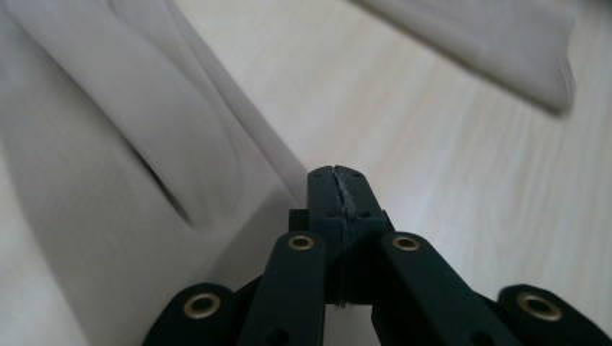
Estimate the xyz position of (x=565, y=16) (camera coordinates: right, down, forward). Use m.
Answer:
(0.181, -0.110, 0.217)

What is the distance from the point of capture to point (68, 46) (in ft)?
0.406

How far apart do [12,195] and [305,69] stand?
0.128 metres

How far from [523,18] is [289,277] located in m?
0.244

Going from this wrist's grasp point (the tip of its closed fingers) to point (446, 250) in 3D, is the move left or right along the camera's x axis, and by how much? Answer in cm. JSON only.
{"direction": "right", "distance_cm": 4.9}

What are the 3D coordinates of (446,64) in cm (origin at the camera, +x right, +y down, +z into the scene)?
(8.0, -6.2, 17.7)

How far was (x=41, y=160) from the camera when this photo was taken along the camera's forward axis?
11.6 centimetres

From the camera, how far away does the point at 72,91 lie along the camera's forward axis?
4.54 inches

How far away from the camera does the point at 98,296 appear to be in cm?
10.2

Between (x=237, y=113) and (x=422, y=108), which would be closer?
(x=237, y=113)

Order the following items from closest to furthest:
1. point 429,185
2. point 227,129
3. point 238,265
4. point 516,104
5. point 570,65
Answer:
1. point 238,265
2. point 227,129
3. point 429,185
4. point 516,104
5. point 570,65

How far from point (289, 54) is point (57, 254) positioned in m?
0.128

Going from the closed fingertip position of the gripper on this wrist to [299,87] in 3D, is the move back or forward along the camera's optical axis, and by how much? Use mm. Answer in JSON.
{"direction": "forward", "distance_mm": 38}

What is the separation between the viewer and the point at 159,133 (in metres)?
0.111

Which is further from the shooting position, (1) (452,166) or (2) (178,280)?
(1) (452,166)

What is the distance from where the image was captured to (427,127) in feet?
0.510

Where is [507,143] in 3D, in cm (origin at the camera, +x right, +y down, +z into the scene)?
(10.4, -1.5, 16.1)

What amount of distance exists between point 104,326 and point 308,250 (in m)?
0.078

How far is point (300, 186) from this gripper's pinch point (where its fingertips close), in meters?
0.012

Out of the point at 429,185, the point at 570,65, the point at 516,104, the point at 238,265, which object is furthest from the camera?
the point at 570,65

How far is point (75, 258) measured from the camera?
0.105 meters

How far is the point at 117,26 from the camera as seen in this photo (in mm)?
140

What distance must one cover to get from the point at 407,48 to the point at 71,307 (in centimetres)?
19.1

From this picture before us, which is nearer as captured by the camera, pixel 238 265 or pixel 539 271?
pixel 238 265

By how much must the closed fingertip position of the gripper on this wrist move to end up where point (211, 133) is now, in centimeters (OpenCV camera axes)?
(-4.5, -2.2, 0.3)

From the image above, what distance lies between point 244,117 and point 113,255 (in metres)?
0.070

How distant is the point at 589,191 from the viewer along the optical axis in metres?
0.158
